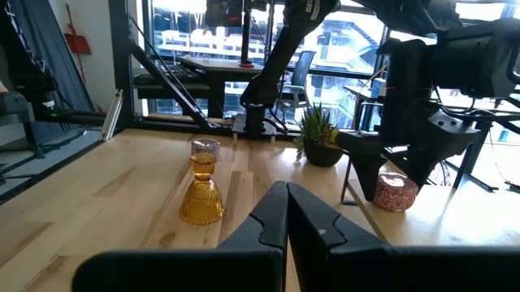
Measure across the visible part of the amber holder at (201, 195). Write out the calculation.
True size ≈ 10.4 cm
Edges: (201, 152), (201, 224)
Size in the image = 224 - 152 = 72 px
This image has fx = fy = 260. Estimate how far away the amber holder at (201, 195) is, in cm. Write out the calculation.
Depth = focal length × true size / size in the image = 260 × 10.4 / 72 = 37.6 cm
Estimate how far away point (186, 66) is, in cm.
131.2
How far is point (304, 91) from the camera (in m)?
3.26
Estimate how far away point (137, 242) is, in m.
0.34
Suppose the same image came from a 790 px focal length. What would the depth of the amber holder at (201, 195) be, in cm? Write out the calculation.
Depth = focal length × true size / size in the image = 790 × 10.4 / 72 = 114.1 cm
